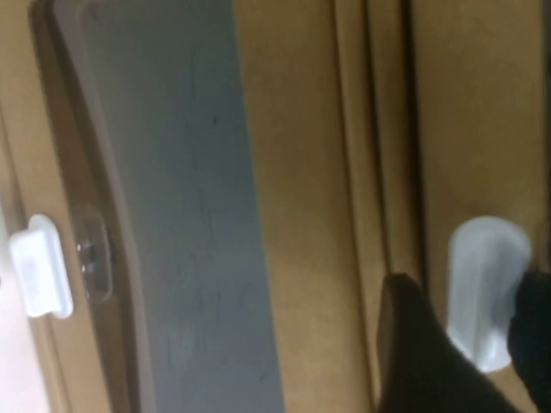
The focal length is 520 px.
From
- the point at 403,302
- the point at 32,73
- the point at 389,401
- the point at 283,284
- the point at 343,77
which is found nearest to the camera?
the point at 389,401

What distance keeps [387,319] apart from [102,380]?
13.3 centimetres

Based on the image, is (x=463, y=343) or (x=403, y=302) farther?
(x=463, y=343)

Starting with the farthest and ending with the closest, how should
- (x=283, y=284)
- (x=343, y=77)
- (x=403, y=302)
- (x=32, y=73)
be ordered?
1. (x=32, y=73)
2. (x=283, y=284)
3. (x=343, y=77)
4. (x=403, y=302)

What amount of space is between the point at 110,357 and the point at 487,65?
0.517ft

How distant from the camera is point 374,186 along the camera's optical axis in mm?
127

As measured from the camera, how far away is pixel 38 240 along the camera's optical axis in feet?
0.61

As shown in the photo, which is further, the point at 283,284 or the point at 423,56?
the point at 283,284

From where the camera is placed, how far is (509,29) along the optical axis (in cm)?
10.8

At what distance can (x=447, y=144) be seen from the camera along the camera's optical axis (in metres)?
0.12

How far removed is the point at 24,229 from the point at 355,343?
12.6 cm

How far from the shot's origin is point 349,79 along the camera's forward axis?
124 mm

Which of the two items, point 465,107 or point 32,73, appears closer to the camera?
point 465,107

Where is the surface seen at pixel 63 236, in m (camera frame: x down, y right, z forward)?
(0.008, -0.072, 0.184)

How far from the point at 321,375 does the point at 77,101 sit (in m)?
0.12

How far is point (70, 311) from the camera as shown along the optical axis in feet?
0.63

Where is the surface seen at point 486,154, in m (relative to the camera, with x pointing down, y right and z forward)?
(-0.013, 0.048, 0.115)

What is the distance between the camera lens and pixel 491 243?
11.7cm

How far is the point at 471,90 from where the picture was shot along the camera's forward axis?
0.11 meters

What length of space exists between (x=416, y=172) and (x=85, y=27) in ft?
0.37

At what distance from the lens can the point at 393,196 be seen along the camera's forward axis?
0.13 m

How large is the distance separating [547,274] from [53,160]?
0.15 metres

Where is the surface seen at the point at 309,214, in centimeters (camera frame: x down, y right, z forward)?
(0.1, 1.1, 13.6)
